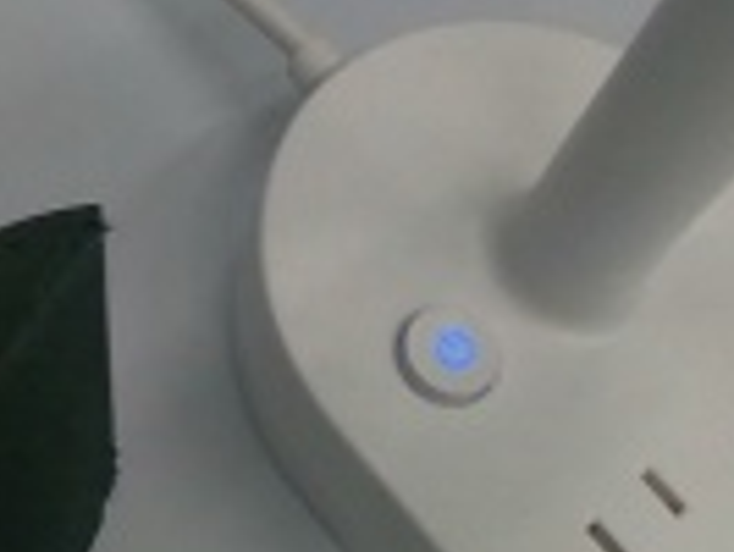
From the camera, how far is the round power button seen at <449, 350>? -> ~183 millimetres.
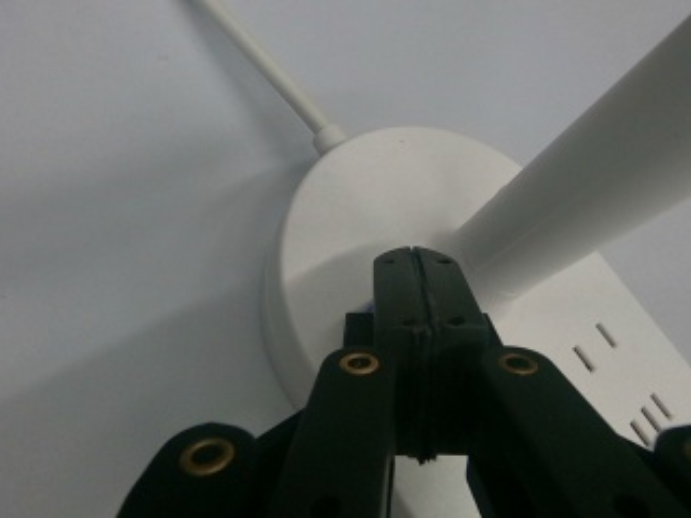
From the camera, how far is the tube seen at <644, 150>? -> ~69 millimetres.
